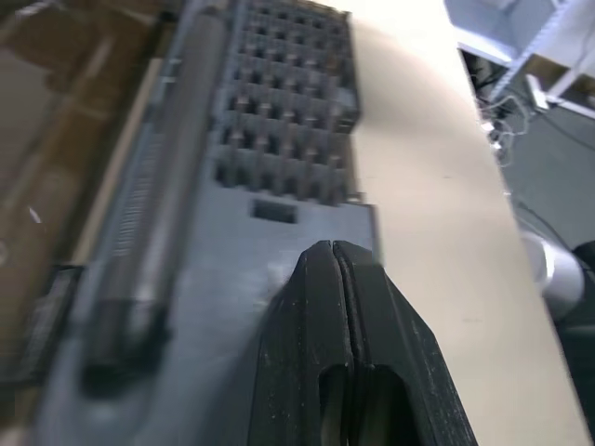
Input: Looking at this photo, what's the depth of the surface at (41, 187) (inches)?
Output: The camera is 4 inches from the surface at (41, 187).
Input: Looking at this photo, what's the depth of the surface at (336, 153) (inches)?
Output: The camera is 5 inches from the surface at (336, 153).
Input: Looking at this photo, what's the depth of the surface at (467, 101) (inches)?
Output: The camera is 8 inches from the surface at (467, 101).
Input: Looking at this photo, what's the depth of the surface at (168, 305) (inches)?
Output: The camera is 3 inches from the surface at (168, 305).
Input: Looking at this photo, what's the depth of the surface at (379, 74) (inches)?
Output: The camera is 8 inches from the surface at (379, 74).
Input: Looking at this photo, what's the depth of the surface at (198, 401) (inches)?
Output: The camera is 3 inches from the surface at (198, 401).
